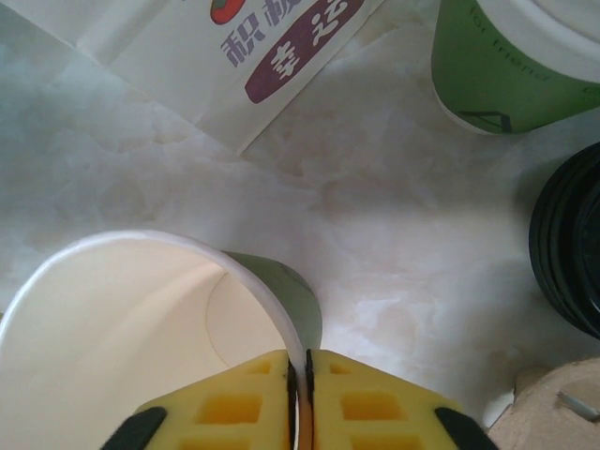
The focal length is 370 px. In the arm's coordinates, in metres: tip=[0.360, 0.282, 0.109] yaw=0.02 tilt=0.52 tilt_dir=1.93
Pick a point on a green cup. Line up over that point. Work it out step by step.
Green cup: at (516, 70)
Spot straight below the gripper: (337, 303)
Error right in the image ≈ 0.058 m
Error up in the image ≈ 0.078 m
Image right, in the arm's axes = (cos(yaw), sin(yaw)) = (cos(0.02), sin(0.02)) = (1.000, 0.020)
Image up, in the arm's axes = (-sin(yaw), cos(yaw)) = (-0.020, 1.000)
Move = error right × image right + error up × image up = 0.058 × (1.000, 0.020) + 0.078 × (-0.020, 1.000) = (0.056, 0.079) m
Goal = tip + move = (0.360, 0.282) + (0.056, 0.079) = (0.416, 0.361) m
Distance to move = √(0.056² + 0.079²) = 0.097 m
Lined up already (within 0.02 m)? 0.097 ≥ 0.02, so no
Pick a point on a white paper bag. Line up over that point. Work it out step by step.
White paper bag: at (226, 63)
Spot straight below the gripper: (337, 303)
Error right in the image ≈ -0.031 m
Error up in the image ≈ 0.095 m
Image right, in the arm's axes = (cos(yaw), sin(yaw)) = (cos(0.02), sin(0.02)) = (1.000, 0.020)
Image up, in the arm's axes = (-sin(yaw), cos(yaw)) = (-0.020, 1.000)
Move = error right × image right + error up × image up = -0.031 × (1.000, 0.020) + 0.095 × (-0.020, 1.000) = (-0.033, 0.094) m
Goal = tip + move = (0.360, 0.282) + (-0.033, 0.094) = (0.327, 0.376) m
Distance to move = √((-0.033)² + 0.094²) = 0.100 m
Lined up already (within 0.02 m)? 0.100 ≥ 0.02, so no
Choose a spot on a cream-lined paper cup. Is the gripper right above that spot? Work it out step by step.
Cream-lined paper cup: at (129, 316)
Spot straight below the gripper: (337, 303)
Error right in the image ≈ -0.068 m
Error up in the image ≈ 0.005 m (measured in the arm's xy plane; from this camera angle, the point appears below the landing spot)
Image right, in the arm's axes = (cos(yaw), sin(yaw)) = (cos(0.02), sin(0.02)) = (1.000, 0.020)
Image up, in the arm's axes = (-sin(yaw), cos(yaw)) = (-0.020, 1.000)
Move = error right × image right + error up × image up = -0.068 × (1.000, 0.020) + 0.005 × (-0.020, 1.000) = (-0.068, 0.004) m
Goal = tip + move = (0.360, 0.282) + (-0.068, 0.004) = (0.292, 0.286) m
Distance to move = √((-0.068)² + 0.004²) = 0.068 m
Lined up (within 0.02 m)? 0.068 ≥ 0.02, so no
